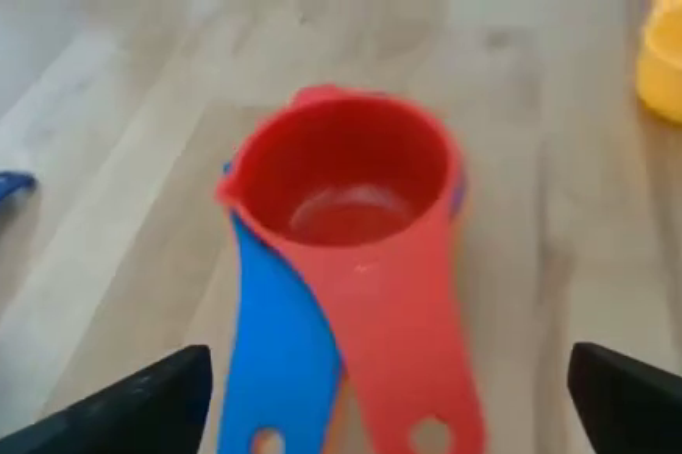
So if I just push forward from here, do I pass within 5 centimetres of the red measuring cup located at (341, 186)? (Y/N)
Y

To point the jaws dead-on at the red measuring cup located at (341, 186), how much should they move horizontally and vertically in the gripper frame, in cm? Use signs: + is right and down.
[-1.0, -2.2]

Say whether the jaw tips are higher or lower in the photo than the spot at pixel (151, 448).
higher

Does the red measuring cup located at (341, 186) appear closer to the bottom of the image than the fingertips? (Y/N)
N

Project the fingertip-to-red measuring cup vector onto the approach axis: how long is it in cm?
11.7

